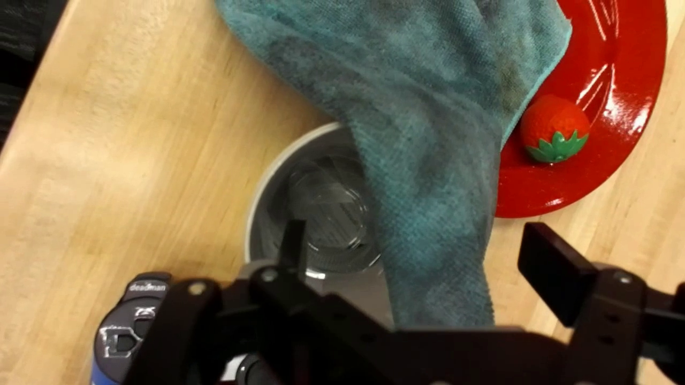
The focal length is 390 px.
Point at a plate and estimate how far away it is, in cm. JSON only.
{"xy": [637, 91], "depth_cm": 30.4}
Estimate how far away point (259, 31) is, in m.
0.190
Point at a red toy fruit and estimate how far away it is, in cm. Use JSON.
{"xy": [554, 129], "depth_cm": 26.9}
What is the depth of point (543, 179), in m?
0.296
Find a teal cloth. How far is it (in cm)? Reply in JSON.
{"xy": [423, 149], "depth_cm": 14.4}
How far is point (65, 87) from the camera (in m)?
0.233
